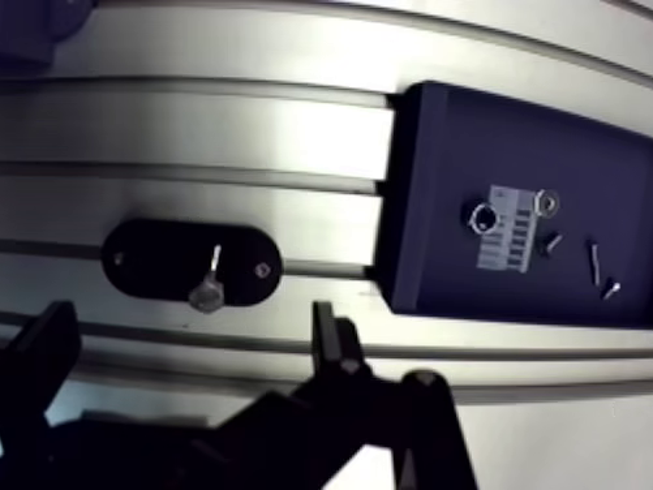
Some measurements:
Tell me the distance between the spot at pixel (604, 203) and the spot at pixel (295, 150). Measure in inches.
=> About 8.0 inches.
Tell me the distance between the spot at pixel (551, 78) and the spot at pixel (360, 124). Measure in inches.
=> About 5.0 inches.
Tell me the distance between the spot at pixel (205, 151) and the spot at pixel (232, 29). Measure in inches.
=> About 2.8 inches.
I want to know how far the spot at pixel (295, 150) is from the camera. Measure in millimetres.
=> I'd say 273 millimetres.
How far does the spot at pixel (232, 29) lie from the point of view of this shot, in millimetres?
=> I'd say 254 millimetres.
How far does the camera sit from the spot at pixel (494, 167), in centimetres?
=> Around 28.1 centimetres.
